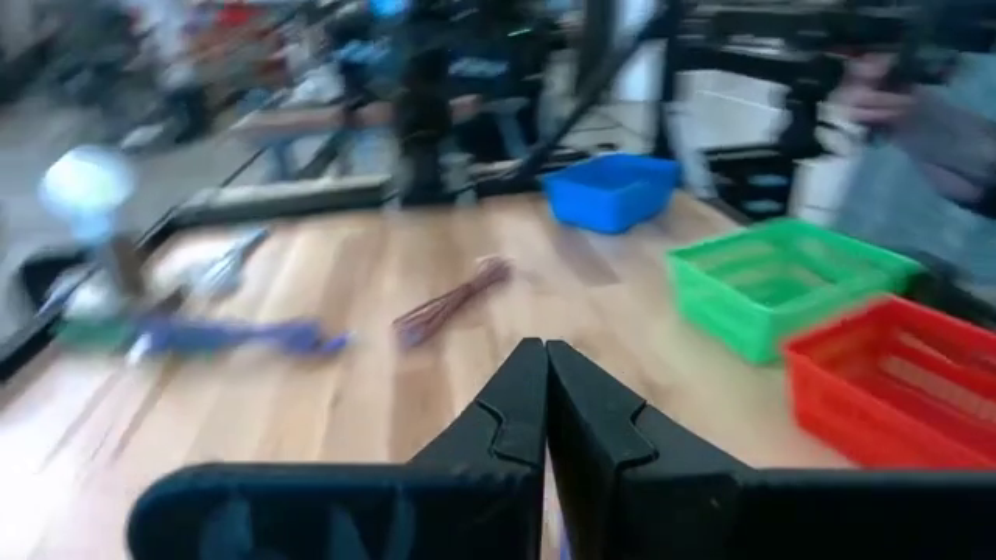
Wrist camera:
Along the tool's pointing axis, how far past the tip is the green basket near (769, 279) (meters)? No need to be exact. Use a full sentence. In the pointing direction, the distance still to close between the jaws and the green basket near (769, 279) is 0.35 m.
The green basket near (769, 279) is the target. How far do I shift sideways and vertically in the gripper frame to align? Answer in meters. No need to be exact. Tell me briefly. The gripper should go 0.24 m right and 0.10 m down.
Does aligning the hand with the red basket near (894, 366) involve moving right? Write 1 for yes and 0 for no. 1
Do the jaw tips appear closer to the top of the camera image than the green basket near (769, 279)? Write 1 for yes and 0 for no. 0.
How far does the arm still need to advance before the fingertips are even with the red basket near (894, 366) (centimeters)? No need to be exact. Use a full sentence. The red basket near (894, 366) lies ahead of the gripper tips, along the gripper axis, by 21 cm.
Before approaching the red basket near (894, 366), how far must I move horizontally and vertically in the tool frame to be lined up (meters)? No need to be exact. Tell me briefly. The gripper should go 0.26 m right and 0.11 m down.
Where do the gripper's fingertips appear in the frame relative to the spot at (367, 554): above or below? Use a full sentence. The gripper's fingertips appear above the spot at (367, 554) in the frame.
